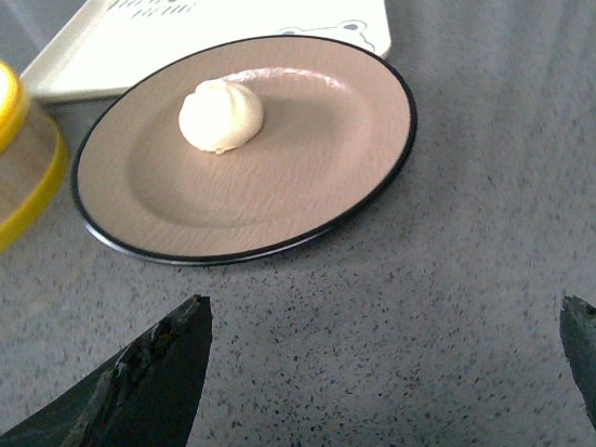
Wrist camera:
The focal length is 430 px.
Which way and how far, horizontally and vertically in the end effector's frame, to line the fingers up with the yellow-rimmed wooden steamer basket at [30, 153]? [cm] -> left: 23.3, down: 4.8
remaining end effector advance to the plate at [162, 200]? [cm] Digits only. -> 16.4
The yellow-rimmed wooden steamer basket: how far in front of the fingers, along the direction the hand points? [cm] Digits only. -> 21.2
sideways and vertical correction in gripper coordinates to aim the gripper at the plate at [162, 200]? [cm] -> left: 12.1, down: 6.1
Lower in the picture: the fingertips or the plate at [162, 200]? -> the fingertips
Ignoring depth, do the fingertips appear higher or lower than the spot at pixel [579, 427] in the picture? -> higher
